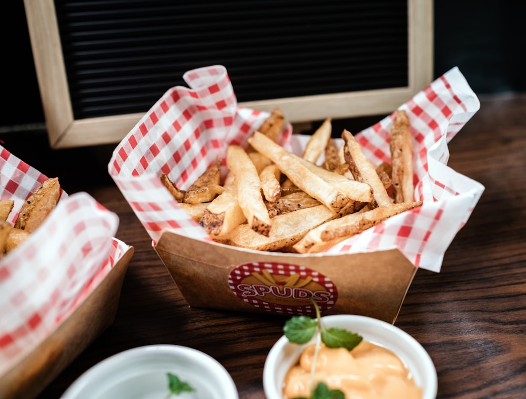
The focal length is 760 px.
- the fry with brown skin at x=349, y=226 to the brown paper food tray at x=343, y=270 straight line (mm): 26
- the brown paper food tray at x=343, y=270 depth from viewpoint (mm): 410
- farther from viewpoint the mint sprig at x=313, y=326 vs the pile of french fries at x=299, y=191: pile of french fries
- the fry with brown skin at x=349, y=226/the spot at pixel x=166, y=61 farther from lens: spot at pixel x=166, y=61
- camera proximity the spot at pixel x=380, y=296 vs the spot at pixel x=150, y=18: spot at pixel x=380, y=296
